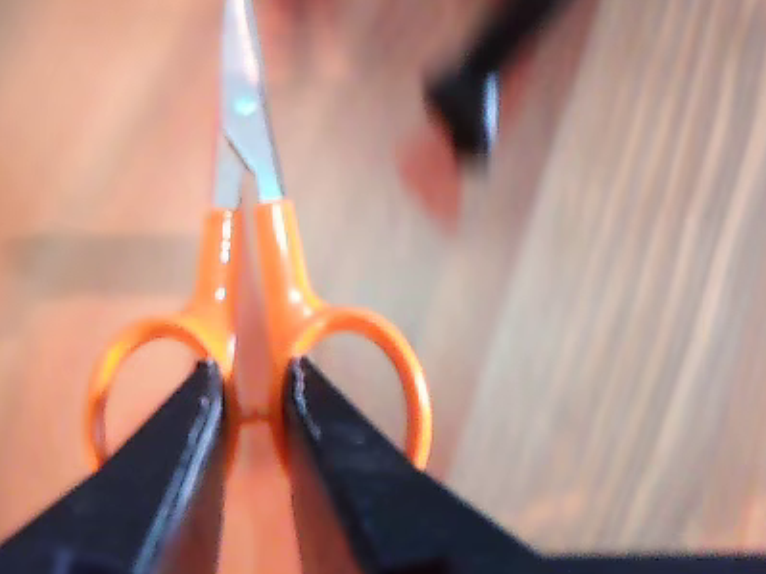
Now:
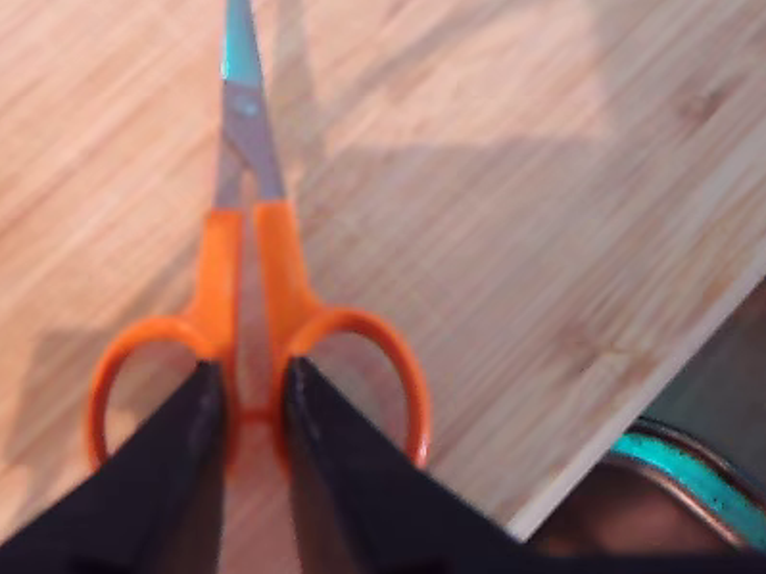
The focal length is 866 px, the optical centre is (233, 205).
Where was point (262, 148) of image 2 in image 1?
moved
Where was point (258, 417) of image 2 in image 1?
moved
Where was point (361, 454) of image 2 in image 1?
on the gripper
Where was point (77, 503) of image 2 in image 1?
on the gripper
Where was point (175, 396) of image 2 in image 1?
on the gripper
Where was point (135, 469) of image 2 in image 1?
on the gripper
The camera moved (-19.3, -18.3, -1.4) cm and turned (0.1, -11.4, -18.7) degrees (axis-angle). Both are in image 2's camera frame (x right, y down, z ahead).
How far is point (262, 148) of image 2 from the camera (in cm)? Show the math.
In image 1: it moved, so can't triangulate
Depth by eye: about 15.6 cm
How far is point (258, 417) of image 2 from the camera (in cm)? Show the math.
In image 1: it moved, so can't triangulate
Depth by eye: about 14.3 cm
